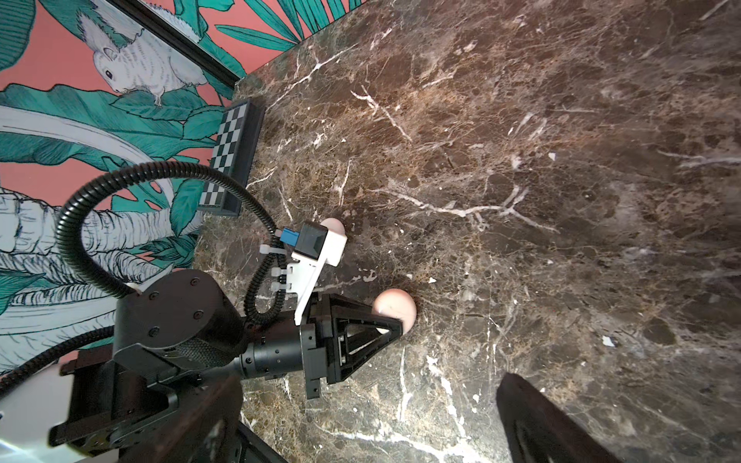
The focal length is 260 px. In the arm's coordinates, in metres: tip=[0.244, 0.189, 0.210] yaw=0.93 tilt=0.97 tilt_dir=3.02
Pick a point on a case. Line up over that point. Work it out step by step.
Case: at (394, 308)
Spot straight below the gripper: (485, 354)
Offset right in the picture ≈ -0.078 m
Offset up in the picture ≈ 0.041 m
Picture right, in the arm's axes = (cos(yaw), sin(yaw)) = (cos(0.93), sin(0.93)) = (0.598, 0.802)
Picture up, in the arm's axes = (-sin(yaw), cos(yaw)) = (-0.802, 0.598)
Move = offset right × picture right + offset up × picture up = -0.078 × (0.598, 0.802) + 0.041 × (-0.802, 0.598) = (-0.080, -0.038) m
New position = tip + move = (0.244, 0.189) + (-0.080, -0.038) = (0.164, 0.151) m
Distance to move = √((-0.080)² + (-0.038)²) = 0.089 m
Lined up before the move (within 0.02 m)? 0.089 ≥ 0.02, so no
